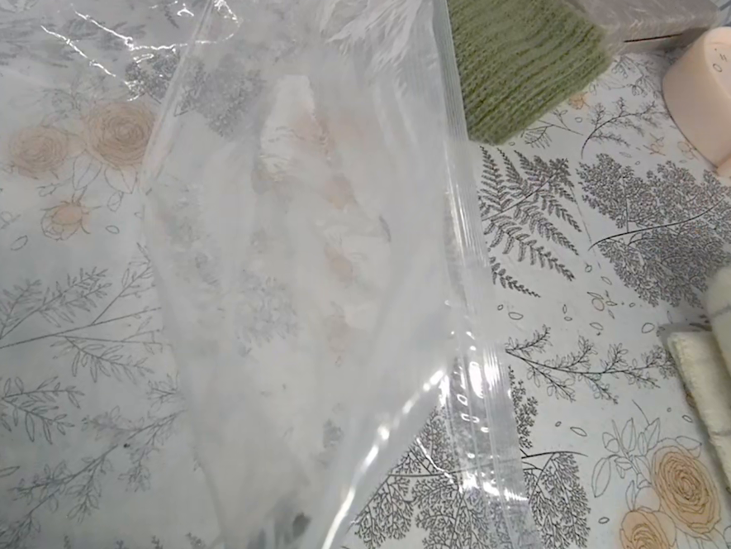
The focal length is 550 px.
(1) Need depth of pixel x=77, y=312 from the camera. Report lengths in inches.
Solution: 9 in or so.
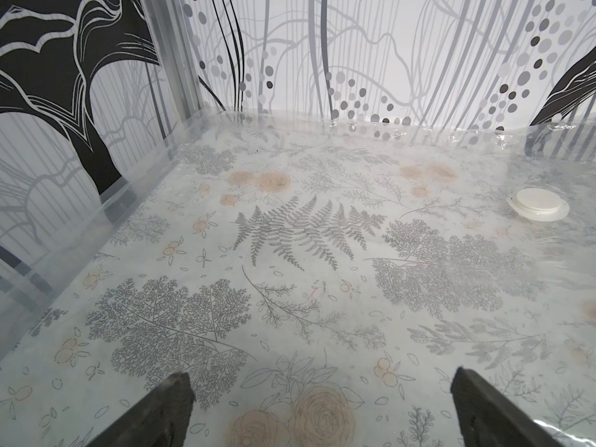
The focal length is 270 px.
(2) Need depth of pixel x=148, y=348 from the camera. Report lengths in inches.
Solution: 8 in or so.
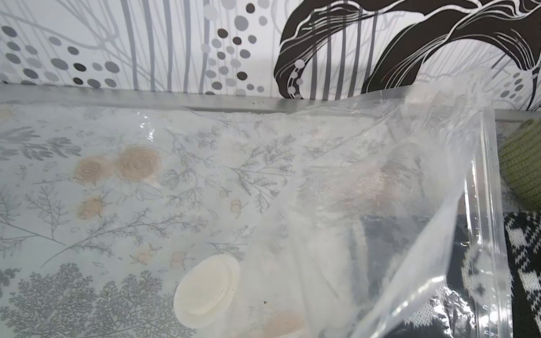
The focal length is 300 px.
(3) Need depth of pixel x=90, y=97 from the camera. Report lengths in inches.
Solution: 16 in or so.
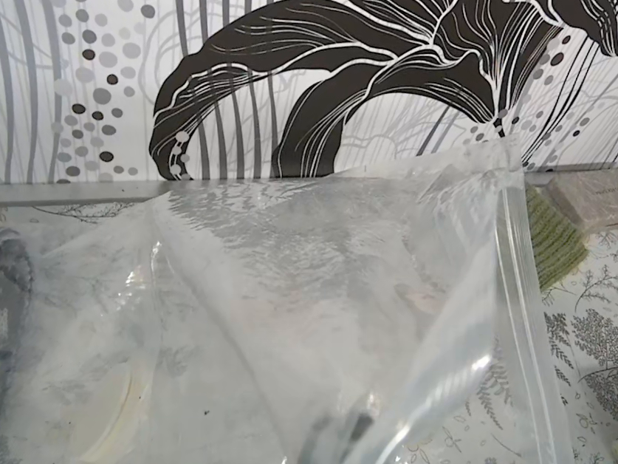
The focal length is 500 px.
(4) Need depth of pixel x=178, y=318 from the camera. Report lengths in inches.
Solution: 17 in or so.
